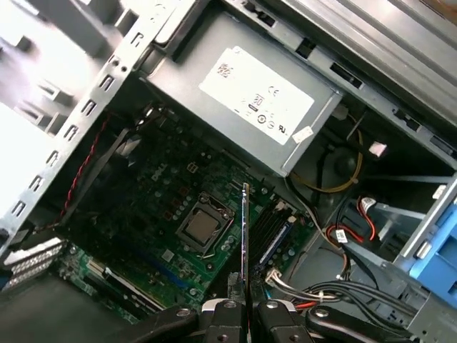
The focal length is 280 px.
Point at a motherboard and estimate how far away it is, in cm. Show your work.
Position in the image: (154, 254)
Edges: (116, 312), (245, 169)
Size in the image = √((245 - 116)² + (312 - 169)²) = 193 px
Actual size ≈ 24.6 cm
Distance from the camera = focal length · actual size / size in the image = 280 · 24.6 / 193 = 35.7 cm
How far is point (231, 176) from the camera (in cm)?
35.9
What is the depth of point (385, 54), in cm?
36.7
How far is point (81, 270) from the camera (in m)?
0.360
